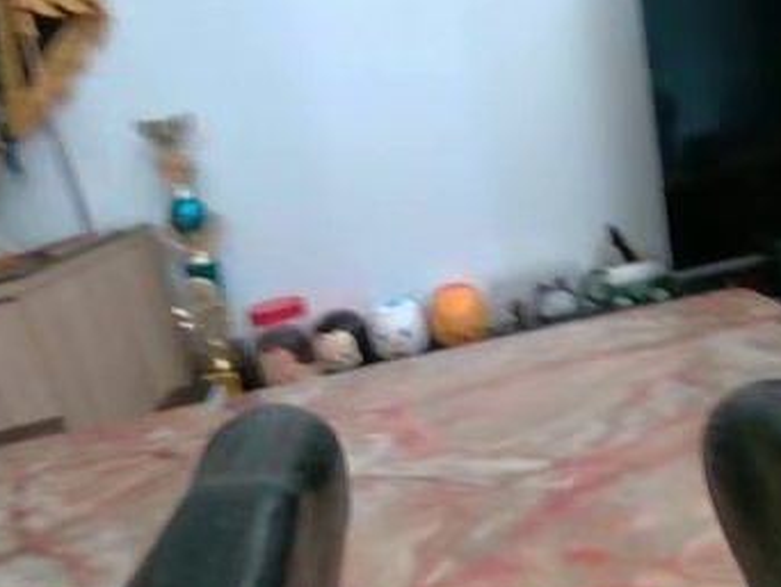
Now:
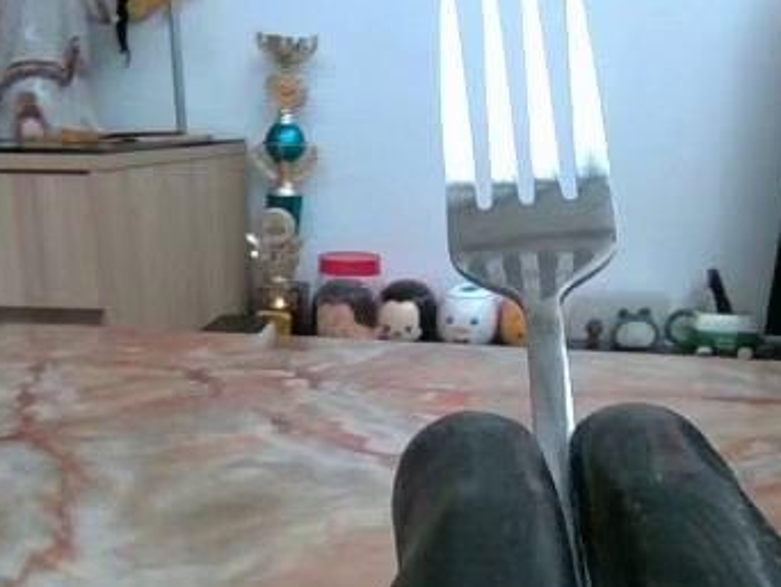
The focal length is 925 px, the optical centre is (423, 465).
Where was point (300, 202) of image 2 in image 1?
[216, 267]
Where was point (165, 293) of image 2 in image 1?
[115, 385]
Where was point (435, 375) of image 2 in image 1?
[372, 396]
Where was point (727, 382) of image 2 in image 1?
[631, 333]
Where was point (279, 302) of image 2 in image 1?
[223, 363]
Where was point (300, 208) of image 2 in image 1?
[218, 273]
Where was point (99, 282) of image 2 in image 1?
[51, 392]
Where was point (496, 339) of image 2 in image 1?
[431, 344]
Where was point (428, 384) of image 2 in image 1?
[367, 406]
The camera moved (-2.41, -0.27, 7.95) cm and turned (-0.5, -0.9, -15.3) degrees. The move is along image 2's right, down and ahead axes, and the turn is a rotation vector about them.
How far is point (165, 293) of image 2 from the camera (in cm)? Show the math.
Match in image 1: (115, 385)
Lens distortion: small
Without the rotation = (115, 385) rotated by (0.5, 0.9, 15.3) degrees = (163, 301)
Shift in y = 301 − 293 = 8 px, too small to triangulate
Depth by eye ≈ 120.0 cm
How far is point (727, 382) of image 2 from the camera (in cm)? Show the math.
Match in image 1: (631, 333)
Lens distortion: small
Without the rotation = (631, 333) rotated by (0.5, 0.9, 15.3) degrees = (675, 386)
Shift in x = 675 − 727 = -52 px
Pixels from centre = 675 − 423 = 252 px
Depth = (focal length × move right − pixels from centre × move ahead) ÷ shift = (925 × (-2.41) − 252 × 7.95) ÷ (-52) = (-2229.25 − 2003.4) ÷ (-52) = -4232.65 ÷ (-52) = 81.4 cm
